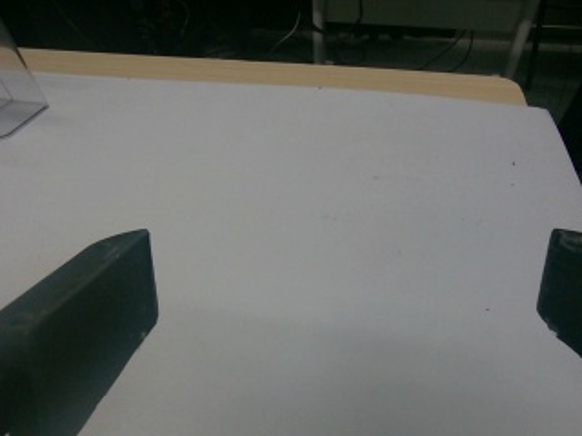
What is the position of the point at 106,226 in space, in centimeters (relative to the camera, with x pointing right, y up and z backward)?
(-12.0, -0.5, -26.2)

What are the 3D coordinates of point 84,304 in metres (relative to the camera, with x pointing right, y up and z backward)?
(-0.034, -0.014, -0.066)

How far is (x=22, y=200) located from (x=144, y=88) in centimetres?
16.3

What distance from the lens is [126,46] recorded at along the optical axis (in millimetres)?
1506

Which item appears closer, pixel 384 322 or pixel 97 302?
pixel 97 302

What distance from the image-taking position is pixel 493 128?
309 millimetres

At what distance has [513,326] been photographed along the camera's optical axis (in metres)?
0.194

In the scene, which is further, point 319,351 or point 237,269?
point 237,269

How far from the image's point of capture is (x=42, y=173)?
1.002 ft

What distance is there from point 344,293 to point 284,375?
0.054m

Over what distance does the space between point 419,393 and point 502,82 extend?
354mm

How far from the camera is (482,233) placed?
0.237 meters

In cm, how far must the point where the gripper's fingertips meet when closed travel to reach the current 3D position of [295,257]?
12.4

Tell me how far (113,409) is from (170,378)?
2.6cm

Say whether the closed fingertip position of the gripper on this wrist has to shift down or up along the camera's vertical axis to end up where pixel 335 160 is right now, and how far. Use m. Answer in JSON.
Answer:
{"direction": "up", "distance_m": 0.049}

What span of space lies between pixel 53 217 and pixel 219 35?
199.5cm

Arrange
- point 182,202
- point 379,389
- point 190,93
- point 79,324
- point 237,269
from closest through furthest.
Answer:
point 79,324, point 379,389, point 237,269, point 182,202, point 190,93

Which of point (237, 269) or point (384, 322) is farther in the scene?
point (237, 269)

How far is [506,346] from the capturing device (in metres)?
0.188

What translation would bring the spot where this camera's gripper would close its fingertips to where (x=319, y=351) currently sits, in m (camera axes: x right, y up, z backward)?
(0.000, -0.059, -0.081)

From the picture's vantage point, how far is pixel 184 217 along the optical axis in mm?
263

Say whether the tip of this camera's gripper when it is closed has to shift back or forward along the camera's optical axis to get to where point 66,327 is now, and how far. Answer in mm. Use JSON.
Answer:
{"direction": "back", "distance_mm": 50}

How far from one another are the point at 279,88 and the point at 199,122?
3.34 inches

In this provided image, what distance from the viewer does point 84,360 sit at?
2.62 inches

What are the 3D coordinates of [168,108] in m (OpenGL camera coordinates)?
(-0.111, 0.099, -0.362)

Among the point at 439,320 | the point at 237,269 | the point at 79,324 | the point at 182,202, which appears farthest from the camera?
the point at 182,202

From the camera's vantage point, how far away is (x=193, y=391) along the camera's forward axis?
0.184 metres
